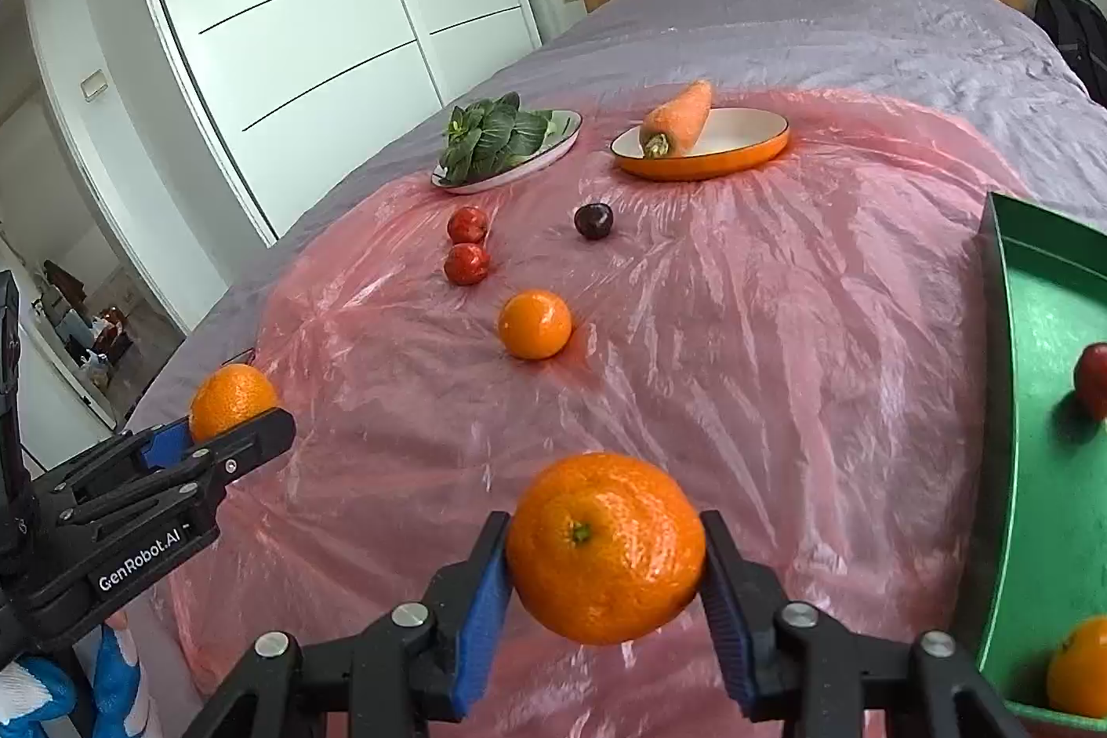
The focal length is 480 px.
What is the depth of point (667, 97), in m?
0.49
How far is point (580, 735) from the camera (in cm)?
12.8
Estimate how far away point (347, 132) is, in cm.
99.6
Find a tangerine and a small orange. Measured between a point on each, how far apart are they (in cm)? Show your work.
Tangerine: pixel (532, 326), depth ≈ 25.6 cm
Small orange: pixel (607, 542), depth ≈ 9.3 cm
Difference in the image plane ≈ 7.7 cm
Depth difference = 25.6 − 9.3 = 16.3 cm
Straight-line distance = √(difference in the image plane² + depth difference²) = √(7.7² + 16.3²) = 18.0 cm
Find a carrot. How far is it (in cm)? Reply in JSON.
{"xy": [672, 128], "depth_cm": 36.7}
